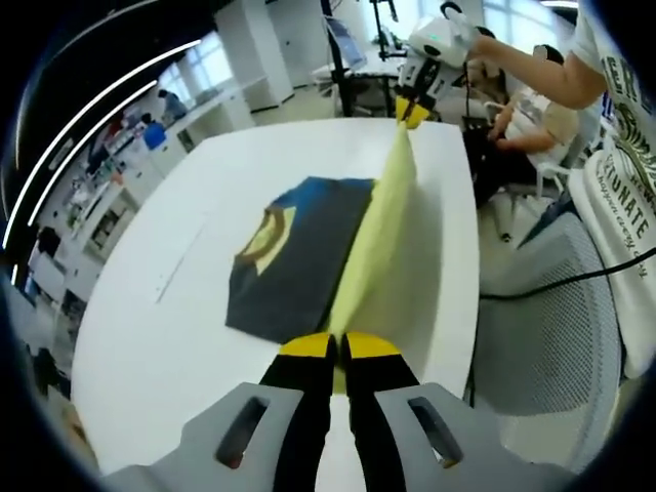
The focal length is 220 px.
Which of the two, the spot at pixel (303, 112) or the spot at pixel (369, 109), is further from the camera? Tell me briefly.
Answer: The spot at pixel (303, 112) is further away.
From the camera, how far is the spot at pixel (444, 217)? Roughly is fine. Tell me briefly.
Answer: Estimated at 34 centimeters.
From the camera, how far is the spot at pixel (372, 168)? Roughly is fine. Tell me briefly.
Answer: 45 centimeters.
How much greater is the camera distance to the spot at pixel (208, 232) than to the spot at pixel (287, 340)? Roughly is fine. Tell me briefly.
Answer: 18 centimeters farther.
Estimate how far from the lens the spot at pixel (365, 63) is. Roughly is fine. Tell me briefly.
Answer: Roughly 69 centimeters from the viewpoint.
